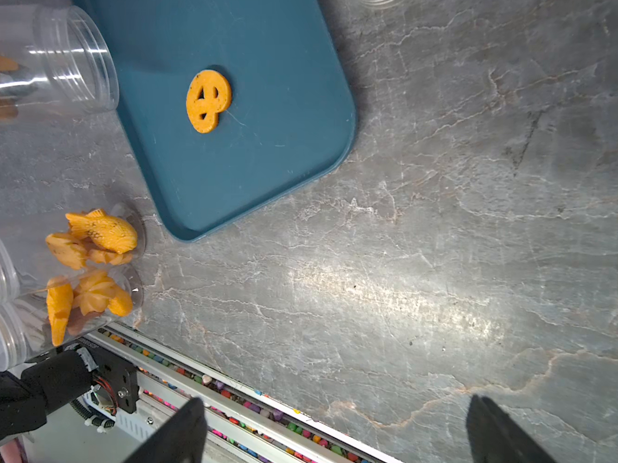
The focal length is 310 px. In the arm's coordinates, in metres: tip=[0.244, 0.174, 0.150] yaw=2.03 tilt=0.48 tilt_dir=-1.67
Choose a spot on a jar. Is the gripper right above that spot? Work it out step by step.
Jar: at (10, 265)
Spot straight below the gripper: (419, 275)
Gap right in the picture: about -0.301 m
Gap up in the picture: about -0.002 m
Picture right, in the arm's axes = (cos(yaw), sin(yaw)) = (cos(2.03), sin(2.03)) = (-0.443, 0.896)
Picture up, in the arm's axes = (-sin(yaw), cos(yaw)) = (-0.896, -0.443)
Move = gap right * picture right + gap up * picture up = -0.301 * (-0.443, 0.896) + (-0.002) * (-0.896, -0.443) = (0.135, -0.269) m
Target = tip + move = (0.244, 0.174) + (0.135, -0.269) = (0.379, -0.095) m
Length of the move = sqrt(0.135^2 + (-0.269)^2) = 0.301 m
Lined up (within 0.02 m)? 0.301 >= 0.02, so no
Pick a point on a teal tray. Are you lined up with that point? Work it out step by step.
Teal tray: at (181, 23)
Spot straight below the gripper: (419, 275)
Gap right in the picture: about -0.206 m
Gap up in the picture: about 0.179 m
Picture right, in the arm's axes = (cos(yaw), sin(yaw)) = (cos(2.03), sin(2.03)) = (-0.443, 0.896)
Picture up, in the arm's axes = (-sin(yaw), cos(yaw)) = (-0.896, -0.443)
Move = gap right * picture right + gap up * picture up = -0.206 * (-0.443, 0.896) + 0.179 * (-0.896, -0.443) = (-0.069, -0.264) m
Target = tip + move = (0.244, 0.174) + (-0.069, -0.264) = (0.175, -0.090) m
Length of the move = sqrt((-0.069)^2 + (-0.264)^2) = 0.273 m
Lined up (within 0.02 m)? 0.273 >= 0.02, so no
